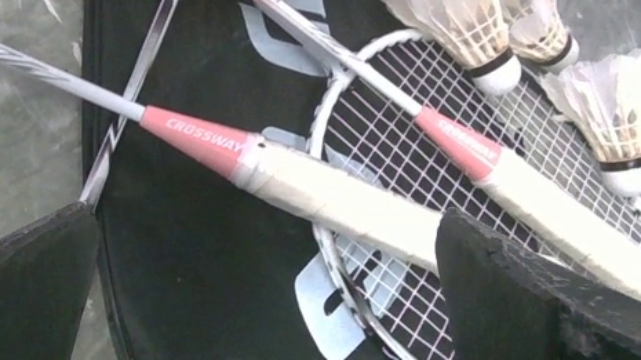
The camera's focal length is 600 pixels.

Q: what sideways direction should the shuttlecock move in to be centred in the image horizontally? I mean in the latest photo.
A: Left
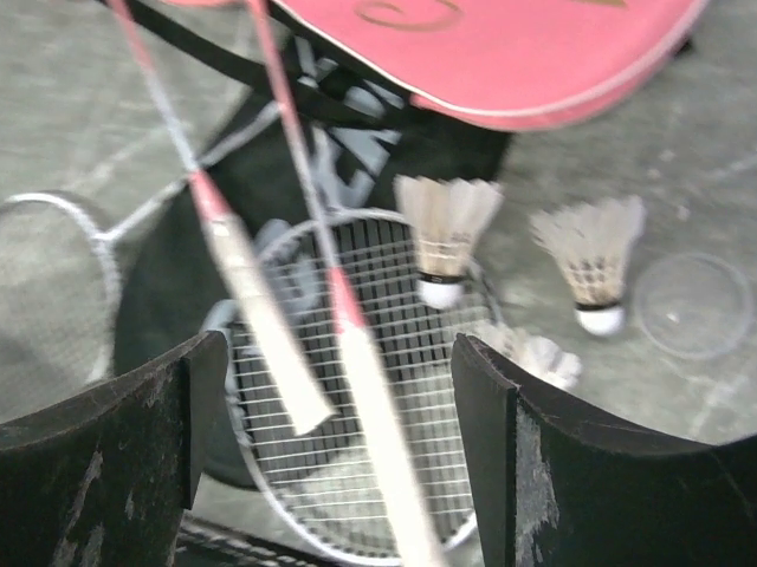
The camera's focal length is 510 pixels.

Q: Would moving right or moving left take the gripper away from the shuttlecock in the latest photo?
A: Left
